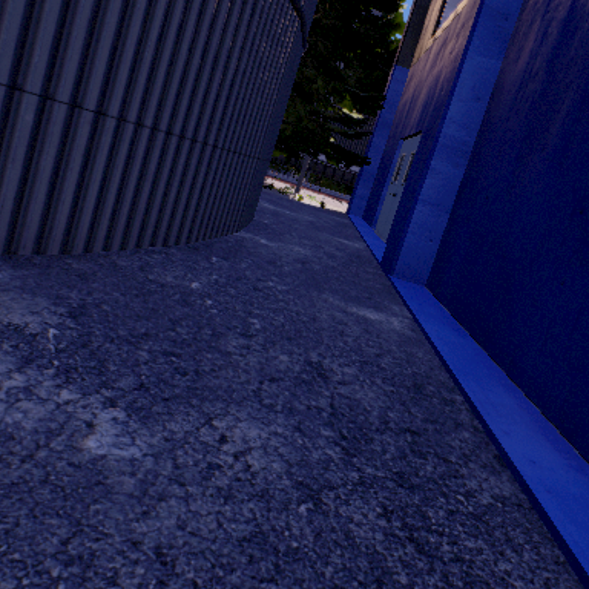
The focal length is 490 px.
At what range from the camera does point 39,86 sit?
2.89 metres

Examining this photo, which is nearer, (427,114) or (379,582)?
(379,582)

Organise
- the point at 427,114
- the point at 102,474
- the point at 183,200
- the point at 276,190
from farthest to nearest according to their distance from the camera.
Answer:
1. the point at 276,190
2. the point at 427,114
3. the point at 183,200
4. the point at 102,474

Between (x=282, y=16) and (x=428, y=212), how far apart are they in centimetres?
289

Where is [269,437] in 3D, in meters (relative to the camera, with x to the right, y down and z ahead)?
(-0.09, 0.55, 2.03)

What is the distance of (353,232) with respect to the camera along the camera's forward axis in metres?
11.0

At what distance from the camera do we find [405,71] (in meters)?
14.8

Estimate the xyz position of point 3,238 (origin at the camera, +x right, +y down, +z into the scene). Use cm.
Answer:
(-170, -35, 313)

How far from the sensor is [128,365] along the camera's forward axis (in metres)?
2.29

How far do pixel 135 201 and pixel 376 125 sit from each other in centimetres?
1291

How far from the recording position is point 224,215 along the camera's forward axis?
18.5ft

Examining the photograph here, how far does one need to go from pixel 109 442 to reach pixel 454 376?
224cm

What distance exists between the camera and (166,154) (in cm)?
404

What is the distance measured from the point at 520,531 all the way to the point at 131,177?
3.33 m

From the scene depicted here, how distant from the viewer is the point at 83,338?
95.4 inches

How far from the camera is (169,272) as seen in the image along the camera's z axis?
3822mm

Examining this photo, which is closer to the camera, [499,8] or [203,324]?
[203,324]

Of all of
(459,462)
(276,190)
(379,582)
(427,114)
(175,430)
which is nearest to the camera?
(379,582)

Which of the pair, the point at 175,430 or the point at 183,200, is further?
the point at 183,200

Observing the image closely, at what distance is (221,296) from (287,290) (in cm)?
83

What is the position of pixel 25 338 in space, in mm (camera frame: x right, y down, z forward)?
(-1125, 168, 2278)

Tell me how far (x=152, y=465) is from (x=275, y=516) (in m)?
0.42

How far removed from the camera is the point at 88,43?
3010 mm
